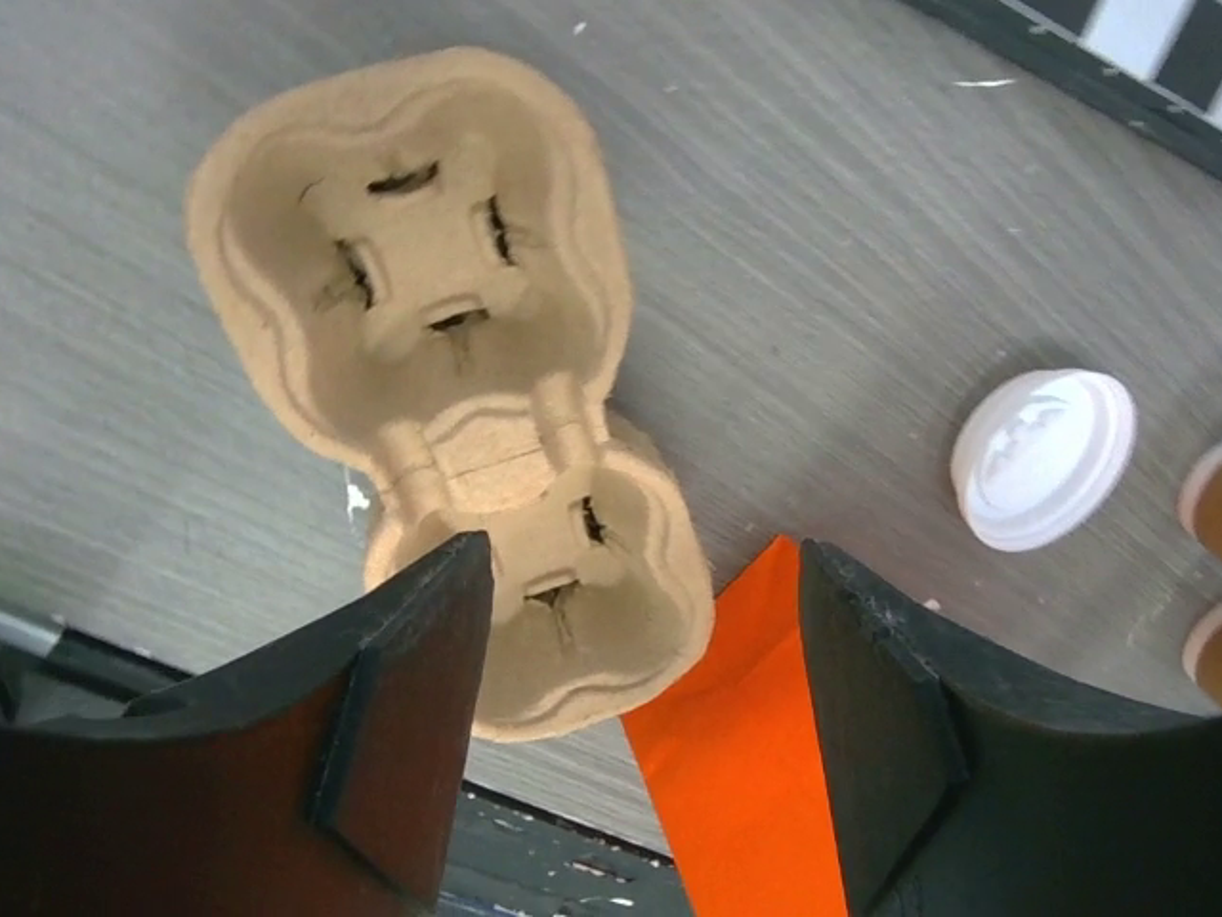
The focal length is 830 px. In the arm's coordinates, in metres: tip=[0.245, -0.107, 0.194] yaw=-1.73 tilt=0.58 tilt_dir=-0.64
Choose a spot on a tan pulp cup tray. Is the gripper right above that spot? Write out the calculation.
Tan pulp cup tray: pixel (457, 363)
Spot straight below the gripper: (541, 403)
Error right in the picture ≈ -0.022 m
Error up in the picture ≈ 0.009 m
Picture right, in the arm's axes = (cos(yaw), sin(yaw)) = (cos(-1.73), sin(-1.73)) = (-0.159, -0.987)
Picture up, in the arm's axes = (-sin(yaw), cos(yaw)) = (0.987, -0.159)
Move = error right × picture right + error up × picture up = -0.022 × (-0.159, -0.987) + 0.009 × (0.987, -0.159) = (0.012, 0.020) m
Goal = tip + move = (0.245, -0.107) + (0.012, 0.020) = (0.257, -0.087) m
Distance to move = √(0.012² + 0.020²) = 0.023 m
Lined up (within 0.02 m)? 0.023 ≥ 0.02, so no
